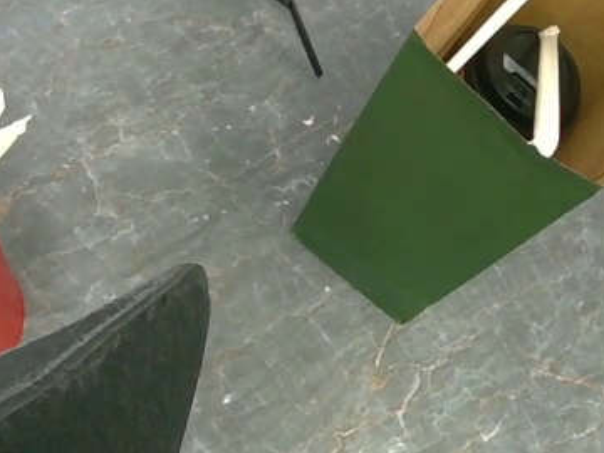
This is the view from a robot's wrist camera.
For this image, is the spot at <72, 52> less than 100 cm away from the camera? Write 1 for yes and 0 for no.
1

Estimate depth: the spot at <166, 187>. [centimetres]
55.5 cm

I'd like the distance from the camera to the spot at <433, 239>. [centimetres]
42.7 cm

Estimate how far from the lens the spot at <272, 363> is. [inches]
20.6 in

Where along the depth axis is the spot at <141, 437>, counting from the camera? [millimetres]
120 mm

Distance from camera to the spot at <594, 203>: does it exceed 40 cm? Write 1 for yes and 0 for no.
1

